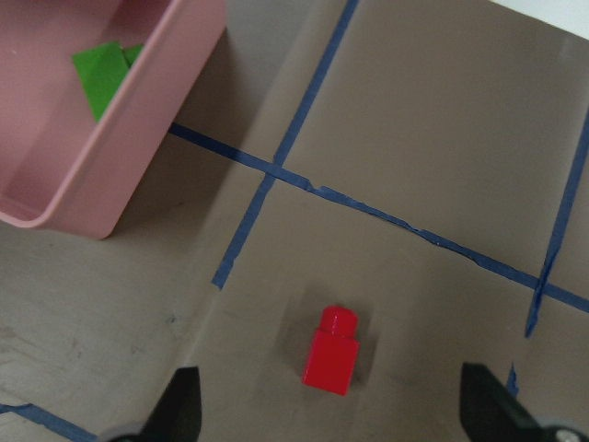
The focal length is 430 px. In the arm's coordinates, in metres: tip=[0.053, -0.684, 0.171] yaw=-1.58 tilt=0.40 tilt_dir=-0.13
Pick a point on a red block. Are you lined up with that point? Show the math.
Red block: at (334, 347)
Where the gripper would land: (305, 362)
Gap right in the picture ≈ 0.019 m
Gap up in the picture ≈ 0.009 m
Picture right, in the arm's axes = (cos(yaw), sin(yaw)) = (cos(-1.58), sin(-1.58)) = (-0.009, -1.000)
Picture up, in the arm's axes = (-sin(yaw), cos(yaw)) = (1.000, -0.009)
Move = gap right · picture right + gap up · picture up = 0.019 · (-0.009, -1.000) + 0.009 · (1.000, -0.009) = (0.009, -0.019) m
New position = tip + move = (0.053, -0.684) + (0.009, -0.019) = (0.062, -0.703) m
Distance to move = √(0.009² + (-0.019)²) = 0.021 m
Lined up (within 0.02 m)? 0.021 ≥ 0.02, so no
